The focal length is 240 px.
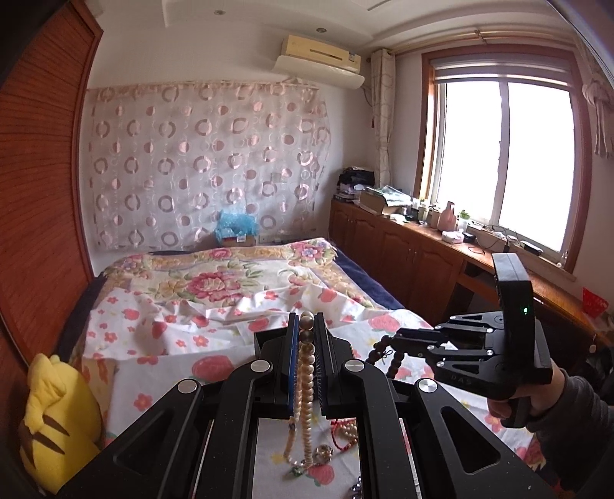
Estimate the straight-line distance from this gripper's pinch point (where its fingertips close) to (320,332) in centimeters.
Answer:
2.7

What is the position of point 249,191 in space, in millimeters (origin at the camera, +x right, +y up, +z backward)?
(-523, 632, -2039)

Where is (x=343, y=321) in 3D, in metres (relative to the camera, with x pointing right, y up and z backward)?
(0.130, -0.216, -0.819)

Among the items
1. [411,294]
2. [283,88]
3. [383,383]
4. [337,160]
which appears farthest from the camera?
[337,160]

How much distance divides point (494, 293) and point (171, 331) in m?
1.532

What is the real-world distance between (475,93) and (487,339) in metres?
2.205

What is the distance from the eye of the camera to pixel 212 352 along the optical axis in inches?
15.30

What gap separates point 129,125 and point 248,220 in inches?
56.20

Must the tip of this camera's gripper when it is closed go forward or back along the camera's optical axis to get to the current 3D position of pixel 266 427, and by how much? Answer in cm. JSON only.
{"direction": "forward", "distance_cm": 13.9}

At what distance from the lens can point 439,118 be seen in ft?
5.242

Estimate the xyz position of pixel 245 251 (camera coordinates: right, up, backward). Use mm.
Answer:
(-380, 56, -1437)

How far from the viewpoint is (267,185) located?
2.067 metres

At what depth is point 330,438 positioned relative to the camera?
0.262m

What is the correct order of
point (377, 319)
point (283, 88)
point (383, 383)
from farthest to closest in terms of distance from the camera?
point (283, 88), point (377, 319), point (383, 383)

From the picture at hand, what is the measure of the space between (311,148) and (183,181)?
1204mm

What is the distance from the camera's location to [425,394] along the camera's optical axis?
6.1cm

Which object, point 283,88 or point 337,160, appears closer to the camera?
point 283,88

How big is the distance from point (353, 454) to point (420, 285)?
1.462 metres

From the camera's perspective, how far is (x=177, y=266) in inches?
47.28

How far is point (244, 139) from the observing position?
1801mm

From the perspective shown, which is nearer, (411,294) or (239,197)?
(411,294)

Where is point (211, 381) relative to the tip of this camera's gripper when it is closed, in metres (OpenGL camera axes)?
(-0.156, -0.163, -0.198)

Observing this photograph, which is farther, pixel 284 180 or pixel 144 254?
pixel 284 180

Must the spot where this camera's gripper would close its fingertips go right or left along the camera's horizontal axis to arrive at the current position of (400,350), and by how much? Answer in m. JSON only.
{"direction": "right", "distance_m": 0.100}

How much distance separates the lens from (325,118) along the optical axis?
1987mm

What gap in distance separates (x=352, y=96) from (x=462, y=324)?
2.535 m

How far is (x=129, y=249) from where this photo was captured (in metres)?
1.690
